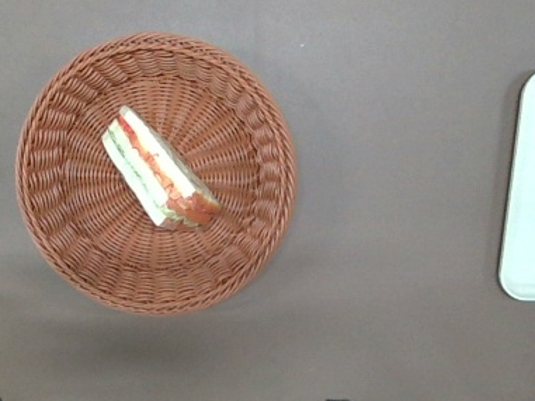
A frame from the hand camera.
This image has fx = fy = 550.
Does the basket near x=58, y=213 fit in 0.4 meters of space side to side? yes
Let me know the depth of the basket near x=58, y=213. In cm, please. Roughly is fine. 61 centimeters
